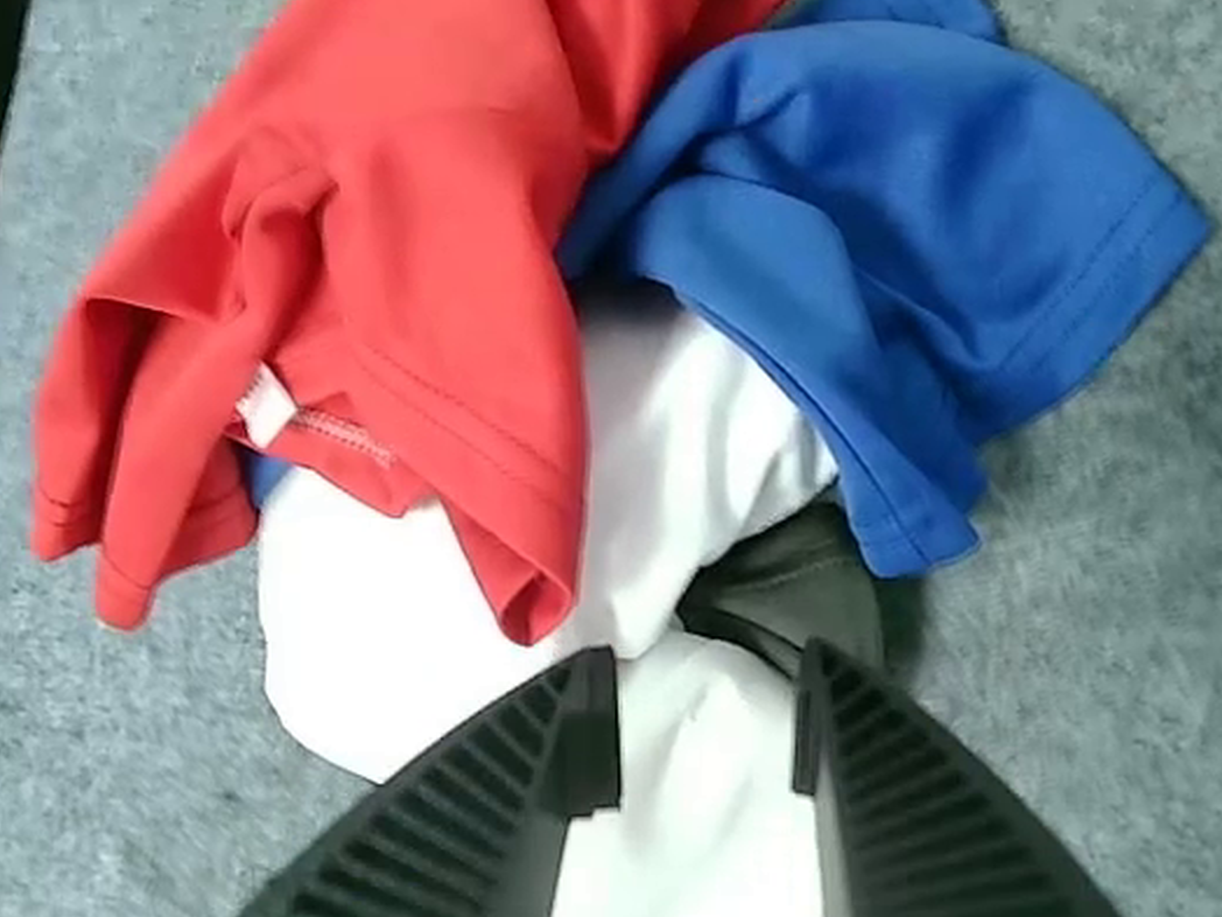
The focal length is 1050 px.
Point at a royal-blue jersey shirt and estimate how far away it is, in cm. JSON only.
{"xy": [917, 239], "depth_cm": 25.0}
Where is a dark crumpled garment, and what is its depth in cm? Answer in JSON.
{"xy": [805, 600], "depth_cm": 24.6}
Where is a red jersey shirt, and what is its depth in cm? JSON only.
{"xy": [381, 215], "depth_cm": 20.1}
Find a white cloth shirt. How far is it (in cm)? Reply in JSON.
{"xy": [404, 635], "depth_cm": 24.5}
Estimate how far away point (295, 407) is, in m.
0.248
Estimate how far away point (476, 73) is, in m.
0.208
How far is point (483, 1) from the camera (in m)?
0.219
